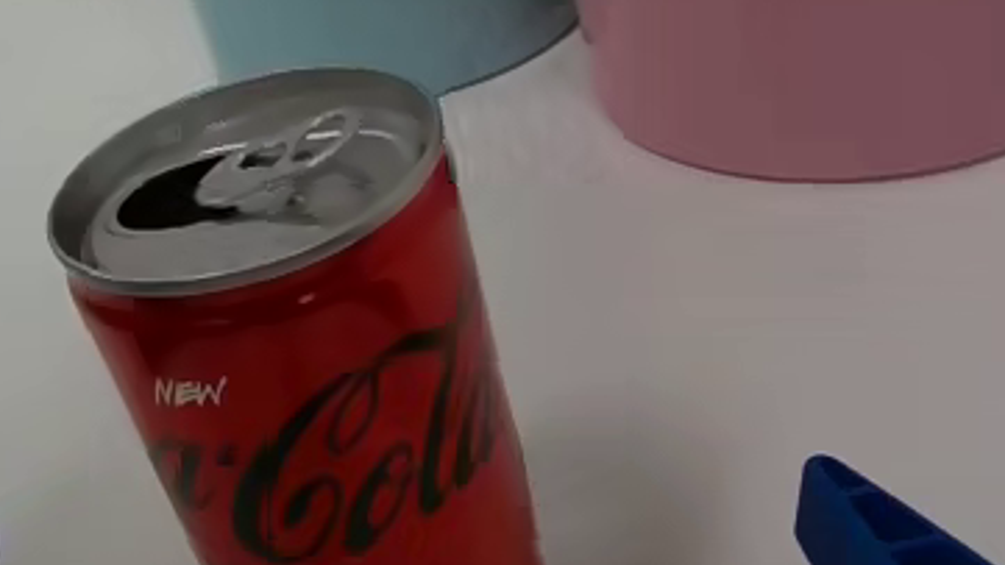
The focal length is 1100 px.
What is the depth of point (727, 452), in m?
0.217
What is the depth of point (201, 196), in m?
0.140
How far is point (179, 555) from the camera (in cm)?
22.7
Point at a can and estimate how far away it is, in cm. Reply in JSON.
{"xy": [313, 416], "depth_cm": 13.0}
